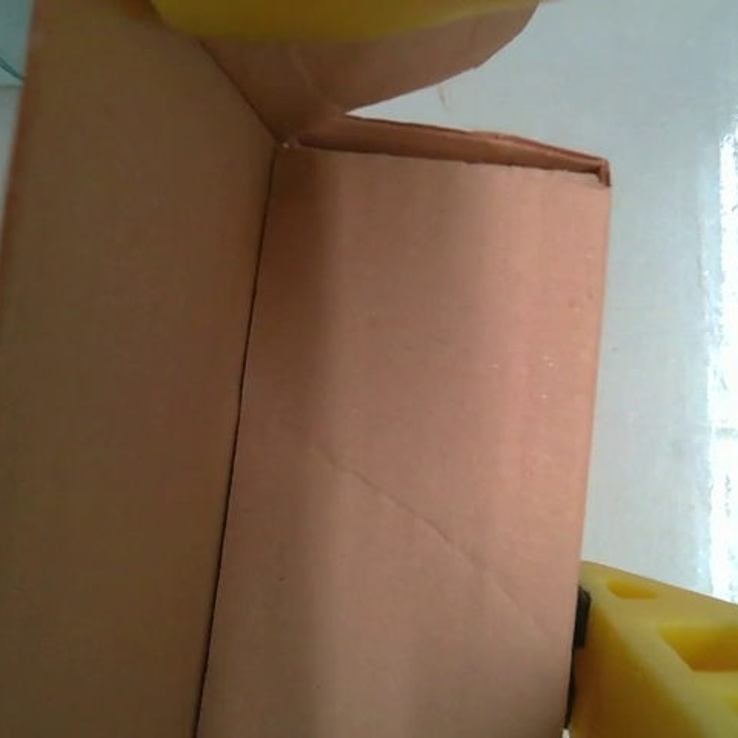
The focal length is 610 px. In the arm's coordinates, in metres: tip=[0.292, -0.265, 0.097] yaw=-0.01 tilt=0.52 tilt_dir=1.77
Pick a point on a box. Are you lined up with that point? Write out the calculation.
Box: pixel (275, 468)
Where the gripper would land: (373, 593)
Error right in the picture ≈ -0.008 m
Error up in the picture ≈ 0.022 m
Picture right, in the arm's axes = (cos(yaw), sin(yaw)) = (cos(-0.01), sin(-0.01)) = (1.000, -0.010)
Picture up, in the arm's axes = (-sin(yaw), cos(yaw)) = (0.010, 1.000)
Move = error right · picture right + error up · picture up = -0.008 · (1.000, -0.010) + 0.022 · (0.010, 1.000) = (-0.008, 0.022) m
Goal = tip + move = (0.292, -0.265) + (-0.008, 0.022) = (0.284, -0.243) m
Length of the move = √((-0.008)² + 0.022²) = 0.023 m
Lined up (within 0.02 m)? 0.023 ≥ 0.02, so no
